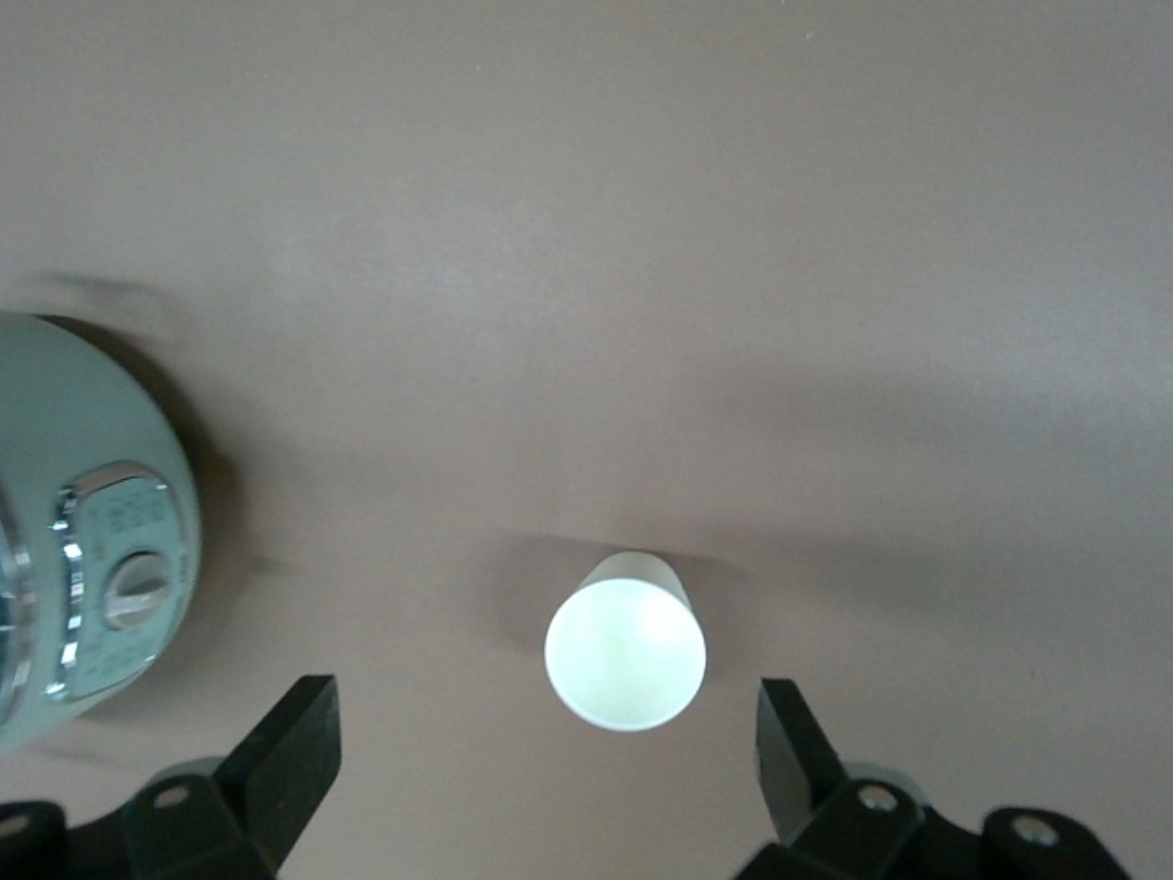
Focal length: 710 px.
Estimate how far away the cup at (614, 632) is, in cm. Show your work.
Physical span ≈ 7.7 cm
Edges: (572, 594), (690, 701)
Span in pixels = √((690 − 572)² + (701 − 594)²) = 159 px
Distance = focal length × physical span ÷ span in pixels = 710 × 7.7 ÷ 159 = 34.4 cm
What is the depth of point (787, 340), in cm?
39.0
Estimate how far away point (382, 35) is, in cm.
38.8
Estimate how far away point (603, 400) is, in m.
0.406
